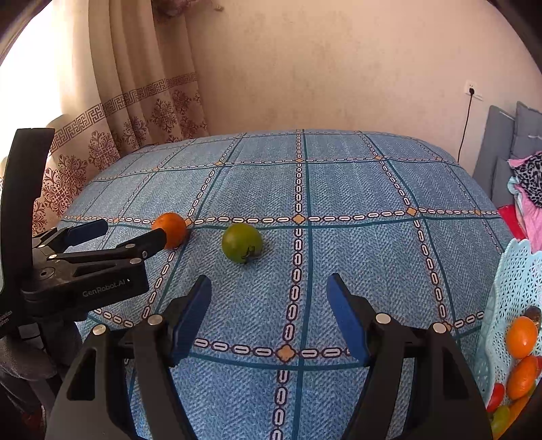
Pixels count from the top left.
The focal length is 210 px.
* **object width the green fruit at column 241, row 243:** 36mm.
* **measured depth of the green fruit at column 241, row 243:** 171mm.
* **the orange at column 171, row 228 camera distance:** 193mm.
